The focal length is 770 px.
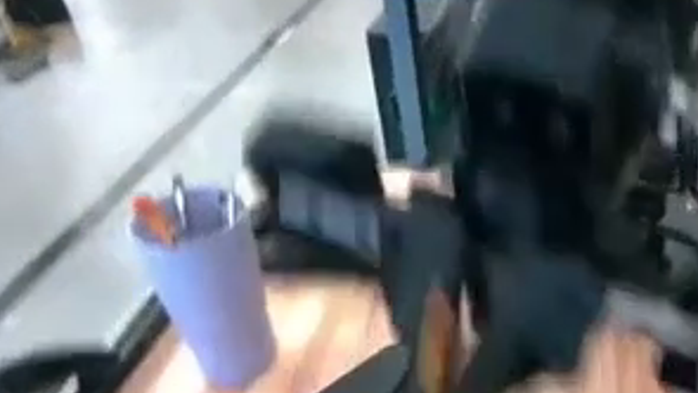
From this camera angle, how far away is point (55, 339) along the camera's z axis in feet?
6.775

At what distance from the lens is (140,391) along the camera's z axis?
0.584m

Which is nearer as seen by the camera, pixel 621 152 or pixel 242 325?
pixel 621 152

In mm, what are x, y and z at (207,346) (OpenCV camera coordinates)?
(-96, 105, 551)

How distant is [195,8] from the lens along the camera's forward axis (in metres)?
4.285

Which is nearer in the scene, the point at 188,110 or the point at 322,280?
the point at 322,280

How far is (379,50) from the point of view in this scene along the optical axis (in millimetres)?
2139

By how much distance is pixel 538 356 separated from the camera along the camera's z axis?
230 millimetres

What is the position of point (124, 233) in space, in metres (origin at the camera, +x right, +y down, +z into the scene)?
(-0.658, 0.117, 2.460)

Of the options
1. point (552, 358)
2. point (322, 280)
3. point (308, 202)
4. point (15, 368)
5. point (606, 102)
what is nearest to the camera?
point (606, 102)

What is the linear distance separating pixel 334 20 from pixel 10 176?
1630 mm

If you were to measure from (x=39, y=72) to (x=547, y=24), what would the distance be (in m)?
3.913

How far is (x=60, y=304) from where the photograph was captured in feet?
7.212

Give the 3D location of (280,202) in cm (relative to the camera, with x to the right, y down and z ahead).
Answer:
(-2.3, 0.3, 28.2)

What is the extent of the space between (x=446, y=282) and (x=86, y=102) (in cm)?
339.9

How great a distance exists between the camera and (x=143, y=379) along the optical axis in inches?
23.49

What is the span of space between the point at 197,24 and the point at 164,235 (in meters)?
3.707

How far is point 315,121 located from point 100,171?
2724 mm

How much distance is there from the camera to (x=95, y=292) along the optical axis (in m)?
2.212

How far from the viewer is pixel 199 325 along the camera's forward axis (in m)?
0.540

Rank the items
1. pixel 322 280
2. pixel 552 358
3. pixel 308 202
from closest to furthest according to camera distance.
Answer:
pixel 552 358
pixel 308 202
pixel 322 280

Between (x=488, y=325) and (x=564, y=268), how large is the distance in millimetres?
28

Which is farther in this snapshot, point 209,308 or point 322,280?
point 322,280
